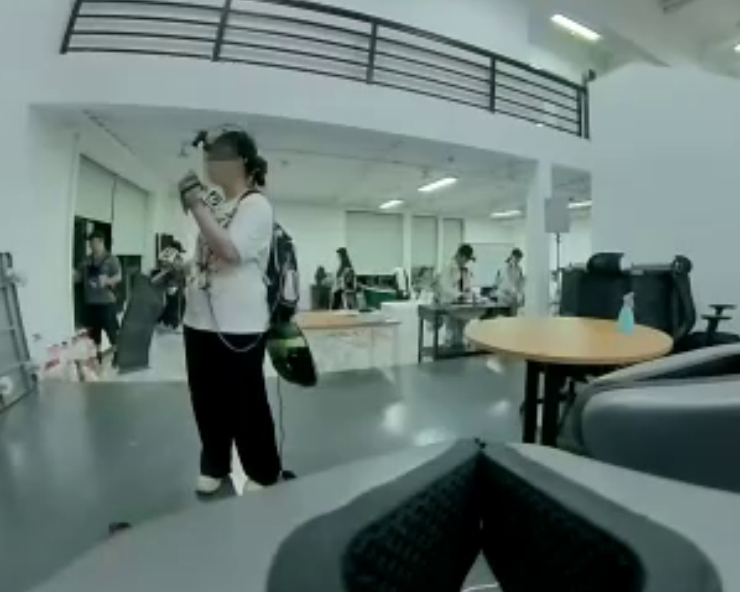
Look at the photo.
Question: Given 4 m, is the spot at (370,409) nearer the camera than that?
Answer: yes

Question: The spot at (649,231) — depth in m?
Answer: 3.44 m

Question: Depth of the spot at (320,434) from the viewer in m?
Answer: 2.49 m

Question: Let me know the depth of the spot at (236,184). I need it in m.
Answer: 1.74 m

Question: Note to self: check how much farther the spot at (300,400) is from the camera than the spot at (535,382). I need it in m.
Answer: 1.18 m

Question: how far the spot at (535,382) from the spot at (370,409)
I need it in m.
Answer: 1.35 m

Question: camera to the spot at (597,211) distance pls
I need it in m.
Answer: 4.19 m

Question: how far between the spot at (236,184) and the spot at (300,400)
I need it in m.
Answer: 1.94 m

